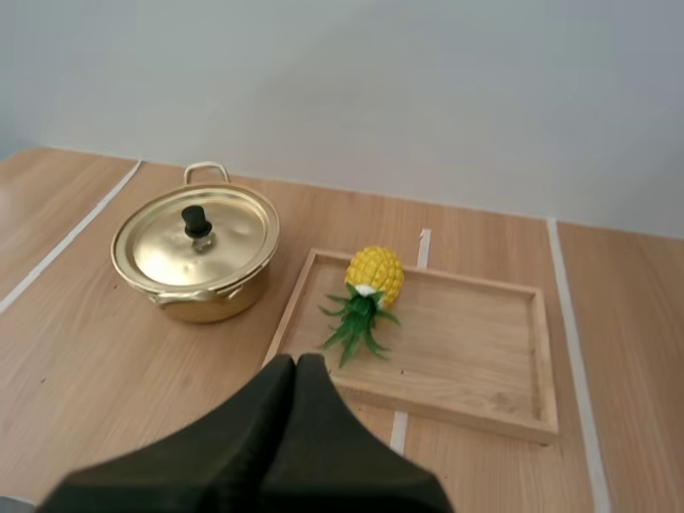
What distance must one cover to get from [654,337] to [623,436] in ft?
0.429

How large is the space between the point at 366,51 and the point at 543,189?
281 mm

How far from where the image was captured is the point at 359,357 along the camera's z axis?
40.6 centimetres

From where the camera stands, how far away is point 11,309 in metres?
0.453

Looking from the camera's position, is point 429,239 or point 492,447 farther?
point 429,239

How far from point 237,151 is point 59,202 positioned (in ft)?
0.860

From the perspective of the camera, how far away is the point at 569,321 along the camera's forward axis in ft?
1.460

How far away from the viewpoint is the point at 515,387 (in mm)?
384

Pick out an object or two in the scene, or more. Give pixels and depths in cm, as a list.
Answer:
- black knob (195, 221): 41.2 cm
- pineapple (373, 276): 40.6 cm
- tray (513, 364): 40.0 cm

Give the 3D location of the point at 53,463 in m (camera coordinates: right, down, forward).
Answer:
(-0.244, 0.170, 0.344)

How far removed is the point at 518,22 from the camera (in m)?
0.403

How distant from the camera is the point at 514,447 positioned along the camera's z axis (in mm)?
355

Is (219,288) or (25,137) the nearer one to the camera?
(219,288)

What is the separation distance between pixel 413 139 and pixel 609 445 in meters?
0.382

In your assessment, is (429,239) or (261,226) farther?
(429,239)

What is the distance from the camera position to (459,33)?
422mm

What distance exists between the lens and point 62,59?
54.9 centimetres

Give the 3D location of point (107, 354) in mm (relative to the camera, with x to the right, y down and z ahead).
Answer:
(-240, 95, 415)
